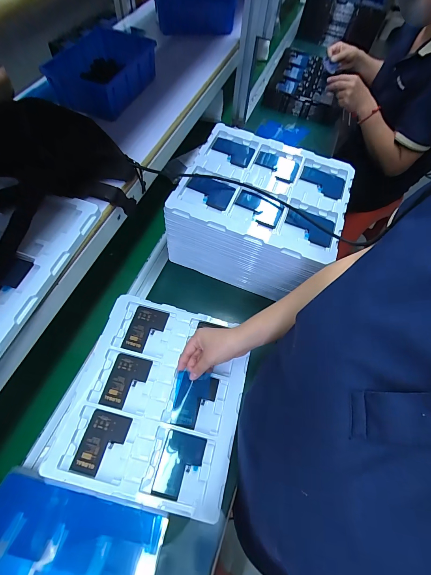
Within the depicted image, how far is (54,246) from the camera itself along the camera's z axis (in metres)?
0.388

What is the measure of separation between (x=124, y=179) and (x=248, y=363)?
1.259ft

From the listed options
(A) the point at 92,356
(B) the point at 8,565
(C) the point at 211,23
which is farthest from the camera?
(C) the point at 211,23

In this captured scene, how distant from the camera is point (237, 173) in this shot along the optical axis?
58.4cm

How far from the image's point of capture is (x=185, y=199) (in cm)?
54.6

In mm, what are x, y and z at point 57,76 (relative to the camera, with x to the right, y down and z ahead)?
(-277, -370, 507)

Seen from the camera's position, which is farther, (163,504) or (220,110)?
(220,110)

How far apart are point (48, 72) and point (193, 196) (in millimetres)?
326

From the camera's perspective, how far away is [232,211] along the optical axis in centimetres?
54.0

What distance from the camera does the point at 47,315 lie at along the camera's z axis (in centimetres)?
41.3

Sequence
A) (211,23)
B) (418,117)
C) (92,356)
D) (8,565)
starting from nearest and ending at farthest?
1. (8,565)
2. (92,356)
3. (211,23)
4. (418,117)

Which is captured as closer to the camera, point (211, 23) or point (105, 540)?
point (105, 540)

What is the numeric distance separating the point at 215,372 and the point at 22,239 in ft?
1.220

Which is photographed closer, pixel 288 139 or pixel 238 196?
pixel 238 196

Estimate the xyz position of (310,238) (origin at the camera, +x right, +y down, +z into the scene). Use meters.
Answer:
(0.173, -0.088, 0.524)

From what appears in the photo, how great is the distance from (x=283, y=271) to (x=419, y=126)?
0.699m

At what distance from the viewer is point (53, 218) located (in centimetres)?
41.3

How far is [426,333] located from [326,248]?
36.7 centimetres

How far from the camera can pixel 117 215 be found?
0.475m

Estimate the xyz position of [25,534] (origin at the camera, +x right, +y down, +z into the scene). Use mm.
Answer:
(-256, 334, 391)

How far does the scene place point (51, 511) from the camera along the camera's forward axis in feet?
1.367

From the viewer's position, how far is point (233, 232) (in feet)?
1.695

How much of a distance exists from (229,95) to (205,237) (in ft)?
1.843
